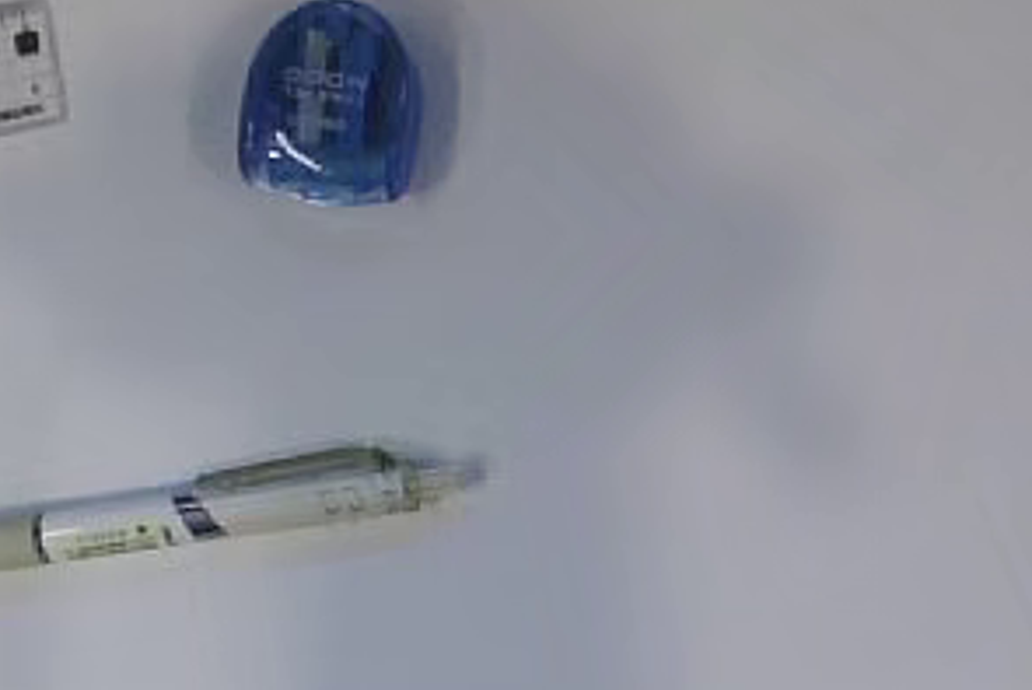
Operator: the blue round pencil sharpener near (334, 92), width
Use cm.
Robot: Side to side, the width of the blue round pencil sharpener near (334, 92) is about 3.6 cm.
